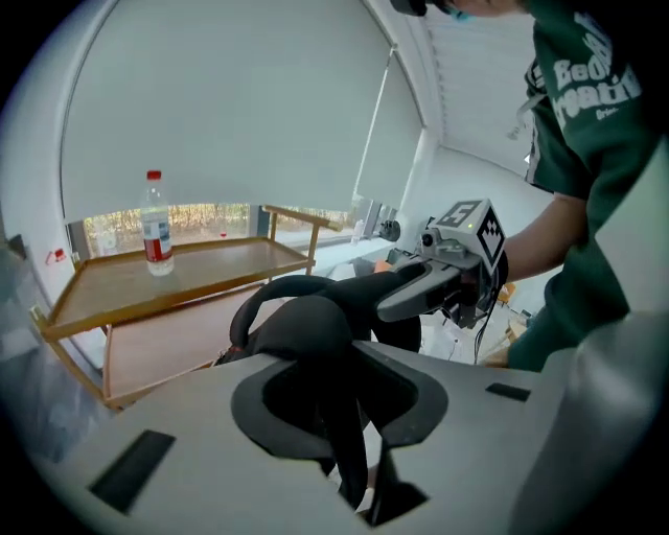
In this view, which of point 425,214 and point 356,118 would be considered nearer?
point 356,118

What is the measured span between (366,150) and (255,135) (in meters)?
1.11

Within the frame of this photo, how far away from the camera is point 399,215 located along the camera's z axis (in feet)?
10.24

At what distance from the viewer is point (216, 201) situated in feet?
2.00

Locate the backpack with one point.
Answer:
[304, 325]

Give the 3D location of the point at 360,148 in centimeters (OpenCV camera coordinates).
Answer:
(22.8, -103.8, 124.6)

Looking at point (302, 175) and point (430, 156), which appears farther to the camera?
point (430, 156)

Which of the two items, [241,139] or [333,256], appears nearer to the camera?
[241,139]

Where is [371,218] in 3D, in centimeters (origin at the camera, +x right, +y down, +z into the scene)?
(56.7, -68.1, 236.9)

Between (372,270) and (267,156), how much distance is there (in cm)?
121.8

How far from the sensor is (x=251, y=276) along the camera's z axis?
1.200 ft

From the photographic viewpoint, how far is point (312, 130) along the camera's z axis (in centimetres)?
81.1

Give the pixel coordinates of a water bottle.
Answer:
[158,223]

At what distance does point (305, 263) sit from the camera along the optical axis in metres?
0.49

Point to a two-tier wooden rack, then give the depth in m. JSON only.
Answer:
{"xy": [210, 266], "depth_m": 0.364}

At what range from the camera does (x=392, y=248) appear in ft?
9.69

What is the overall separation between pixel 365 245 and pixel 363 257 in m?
0.45

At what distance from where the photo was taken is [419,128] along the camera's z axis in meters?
2.21

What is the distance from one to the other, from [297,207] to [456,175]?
434.6 centimetres

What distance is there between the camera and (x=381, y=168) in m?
1.72
